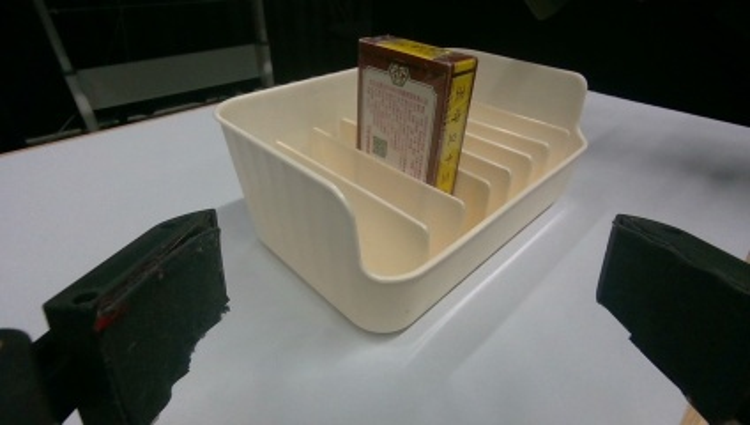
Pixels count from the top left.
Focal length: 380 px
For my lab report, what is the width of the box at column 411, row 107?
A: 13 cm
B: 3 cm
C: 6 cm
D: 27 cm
C
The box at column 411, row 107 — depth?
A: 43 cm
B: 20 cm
B
